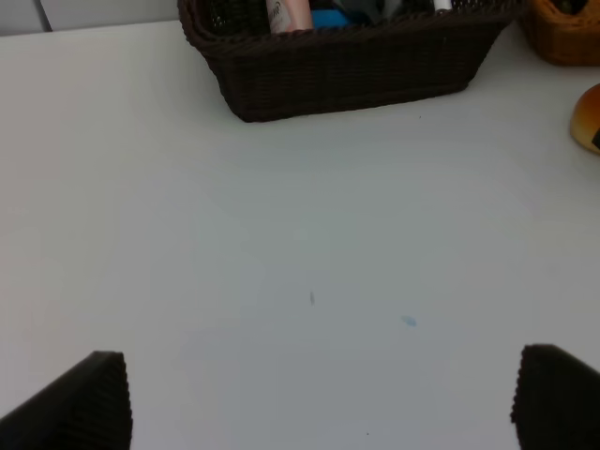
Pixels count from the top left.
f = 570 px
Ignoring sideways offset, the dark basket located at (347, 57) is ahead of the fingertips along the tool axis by 41 centimetres.
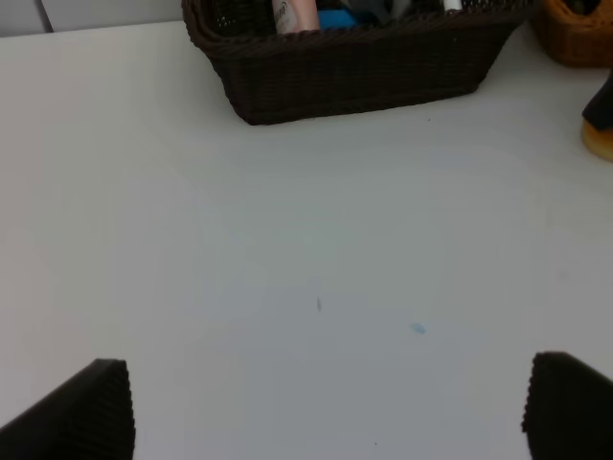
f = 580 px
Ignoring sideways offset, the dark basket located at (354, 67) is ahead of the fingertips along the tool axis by 41 centimetres.
